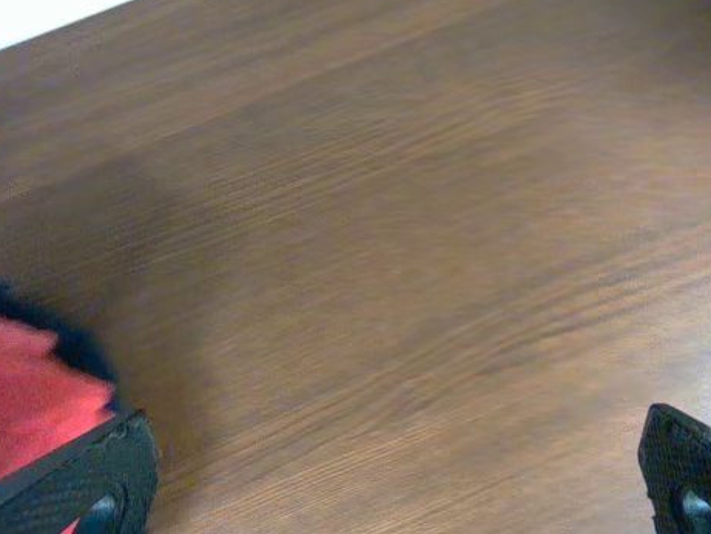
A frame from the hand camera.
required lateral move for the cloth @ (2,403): left
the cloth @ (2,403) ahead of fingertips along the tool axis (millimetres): 121
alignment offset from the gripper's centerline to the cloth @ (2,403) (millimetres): left: 202; down: 104
